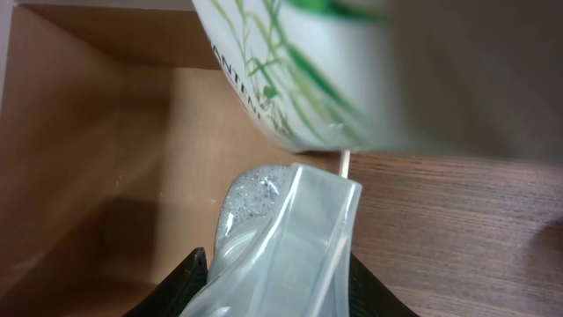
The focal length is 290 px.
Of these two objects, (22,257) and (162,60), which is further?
(162,60)

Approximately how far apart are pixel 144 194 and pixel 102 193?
34 mm

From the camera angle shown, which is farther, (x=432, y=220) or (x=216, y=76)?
(x=216, y=76)

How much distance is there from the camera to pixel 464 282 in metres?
0.209

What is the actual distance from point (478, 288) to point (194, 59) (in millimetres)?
271

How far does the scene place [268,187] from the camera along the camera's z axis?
103mm

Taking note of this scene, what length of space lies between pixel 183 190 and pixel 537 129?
0.273 m

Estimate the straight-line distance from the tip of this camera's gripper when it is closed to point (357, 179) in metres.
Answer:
0.140

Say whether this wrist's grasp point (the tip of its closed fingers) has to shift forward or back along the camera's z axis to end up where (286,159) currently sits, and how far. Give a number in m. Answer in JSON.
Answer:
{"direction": "forward", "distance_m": 0.130}

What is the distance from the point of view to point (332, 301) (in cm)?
7.8

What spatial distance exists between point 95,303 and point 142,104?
0.505 ft

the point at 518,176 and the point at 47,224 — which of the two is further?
the point at 518,176

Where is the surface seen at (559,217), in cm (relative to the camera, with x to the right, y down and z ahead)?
(20.2, 4.3, 20.3)

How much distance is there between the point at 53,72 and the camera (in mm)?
176

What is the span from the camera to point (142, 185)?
0.781ft

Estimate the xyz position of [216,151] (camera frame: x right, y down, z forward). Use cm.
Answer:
(-5.0, -0.5, 23.2)

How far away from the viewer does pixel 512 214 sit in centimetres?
20.7

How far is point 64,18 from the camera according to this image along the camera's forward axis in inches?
6.55

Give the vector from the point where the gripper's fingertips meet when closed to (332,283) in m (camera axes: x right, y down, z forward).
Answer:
(0.015, -0.001, -0.018)

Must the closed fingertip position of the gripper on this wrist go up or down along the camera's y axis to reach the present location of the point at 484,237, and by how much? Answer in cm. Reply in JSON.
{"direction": "down", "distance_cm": 2.4}

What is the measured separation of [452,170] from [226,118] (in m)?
0.179

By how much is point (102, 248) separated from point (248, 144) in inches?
6.00

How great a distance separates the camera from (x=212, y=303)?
2.96 inches

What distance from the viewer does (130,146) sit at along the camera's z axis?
9.44 inches

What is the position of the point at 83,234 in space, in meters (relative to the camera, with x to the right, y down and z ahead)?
(-0.151, 0.060, 0.219)
